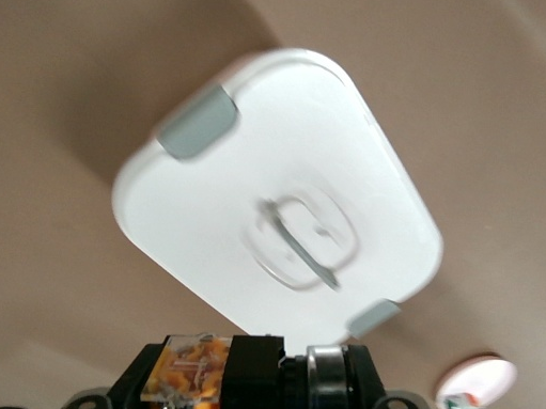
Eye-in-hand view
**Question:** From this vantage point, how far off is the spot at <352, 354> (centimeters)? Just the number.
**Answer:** 14.3

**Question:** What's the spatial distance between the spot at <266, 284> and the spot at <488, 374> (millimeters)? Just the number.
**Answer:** 728

